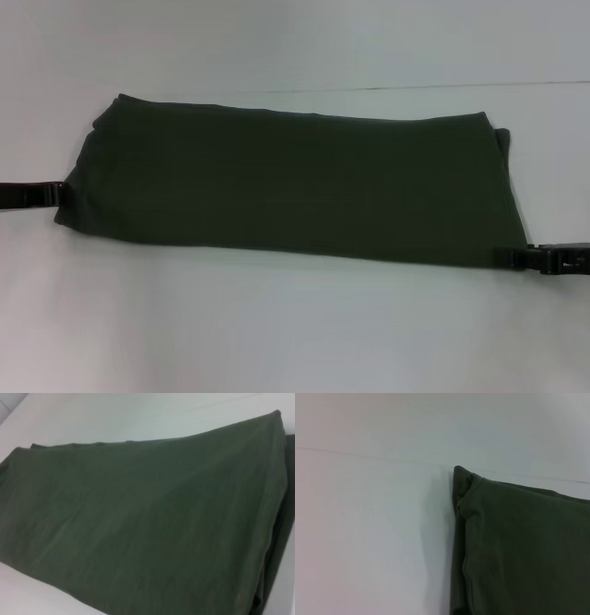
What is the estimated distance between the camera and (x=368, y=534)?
0.243 metres

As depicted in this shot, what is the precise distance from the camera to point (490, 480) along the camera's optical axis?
32.7 centimetres

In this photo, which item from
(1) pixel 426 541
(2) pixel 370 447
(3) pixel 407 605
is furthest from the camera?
(2) pixel 370 447

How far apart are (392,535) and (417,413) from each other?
0.211m

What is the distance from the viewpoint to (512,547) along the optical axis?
0.914 ft

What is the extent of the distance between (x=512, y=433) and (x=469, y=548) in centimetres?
25.2

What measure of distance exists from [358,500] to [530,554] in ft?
0.573

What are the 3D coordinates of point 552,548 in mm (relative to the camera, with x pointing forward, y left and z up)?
(294, -118, -44)

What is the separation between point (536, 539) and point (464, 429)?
190 millimetres

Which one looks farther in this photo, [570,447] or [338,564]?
[570,447]

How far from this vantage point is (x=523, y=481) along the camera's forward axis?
365 millimetres

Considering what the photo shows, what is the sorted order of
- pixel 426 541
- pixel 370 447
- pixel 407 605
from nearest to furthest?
pixel 407 605 < pixel 426 541 < pixel 370 447

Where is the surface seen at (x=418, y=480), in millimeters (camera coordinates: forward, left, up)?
(306, 22, 27)

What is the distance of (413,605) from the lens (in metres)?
0.215

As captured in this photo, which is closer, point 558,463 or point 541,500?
point 541,500

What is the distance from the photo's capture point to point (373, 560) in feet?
0.749

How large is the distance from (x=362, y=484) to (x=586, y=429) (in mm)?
455

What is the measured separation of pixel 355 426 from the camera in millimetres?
331

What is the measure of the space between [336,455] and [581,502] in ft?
1.008

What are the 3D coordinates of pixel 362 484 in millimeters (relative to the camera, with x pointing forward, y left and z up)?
(277, 76, 21)

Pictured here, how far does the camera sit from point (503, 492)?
1.061ft

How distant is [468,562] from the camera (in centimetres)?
24.4
